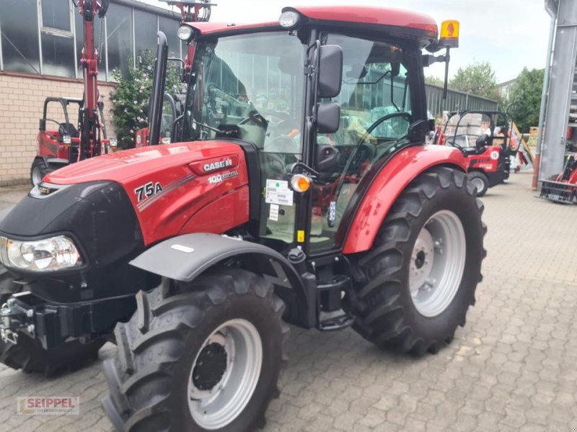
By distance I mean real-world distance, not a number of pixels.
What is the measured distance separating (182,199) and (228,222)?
359 millimetres

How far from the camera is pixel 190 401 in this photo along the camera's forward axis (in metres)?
2.61

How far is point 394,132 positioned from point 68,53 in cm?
1256

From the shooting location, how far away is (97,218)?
265 centimetres

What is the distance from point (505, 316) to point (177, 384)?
11.1 ft

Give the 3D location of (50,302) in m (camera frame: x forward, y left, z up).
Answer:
(2.70, 1.21, -0.44)

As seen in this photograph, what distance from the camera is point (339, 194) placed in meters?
3.51

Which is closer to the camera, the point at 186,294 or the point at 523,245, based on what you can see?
the point at 186,294

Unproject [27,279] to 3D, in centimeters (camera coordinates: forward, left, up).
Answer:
(271, 133, -33)

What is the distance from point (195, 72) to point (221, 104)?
0.36m

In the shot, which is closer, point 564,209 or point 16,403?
point 16,403

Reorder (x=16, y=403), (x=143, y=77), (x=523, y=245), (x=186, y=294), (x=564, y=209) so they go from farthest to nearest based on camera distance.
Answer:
(x=143, y=77) > (x=564, y=209) > (x=523, y=245) > (x=16, y=403) > (x=186, y=294)

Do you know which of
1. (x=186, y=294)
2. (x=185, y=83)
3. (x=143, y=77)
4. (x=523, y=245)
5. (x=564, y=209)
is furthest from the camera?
(x=143, y=77)

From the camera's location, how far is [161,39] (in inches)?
128

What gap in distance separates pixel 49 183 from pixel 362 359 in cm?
238

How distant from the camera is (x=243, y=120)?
3348 millimetres

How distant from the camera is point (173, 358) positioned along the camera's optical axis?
7.76ft

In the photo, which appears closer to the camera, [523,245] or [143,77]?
[523,245]

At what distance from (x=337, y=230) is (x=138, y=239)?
4.40 feet

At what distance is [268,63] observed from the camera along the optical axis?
326cm

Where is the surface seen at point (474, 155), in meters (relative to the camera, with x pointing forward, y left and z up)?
(13.05, -4.56, 1.48)

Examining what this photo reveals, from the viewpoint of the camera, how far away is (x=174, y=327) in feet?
7.84

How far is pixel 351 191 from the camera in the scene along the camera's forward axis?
3.59 meters
